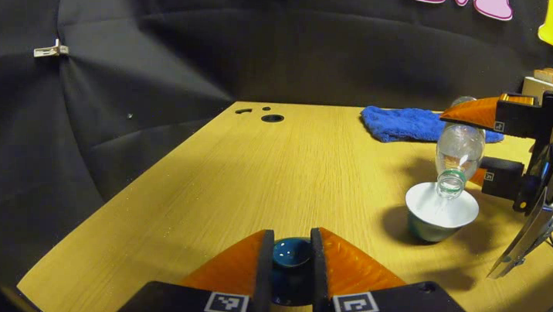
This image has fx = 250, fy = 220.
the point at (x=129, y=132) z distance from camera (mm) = 612
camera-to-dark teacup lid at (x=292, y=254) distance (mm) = 125
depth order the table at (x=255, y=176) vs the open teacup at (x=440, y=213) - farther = table
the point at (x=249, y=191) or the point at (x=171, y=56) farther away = point at (x=171, y=56)
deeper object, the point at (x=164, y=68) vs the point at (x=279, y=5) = point at (x=164, y=68)
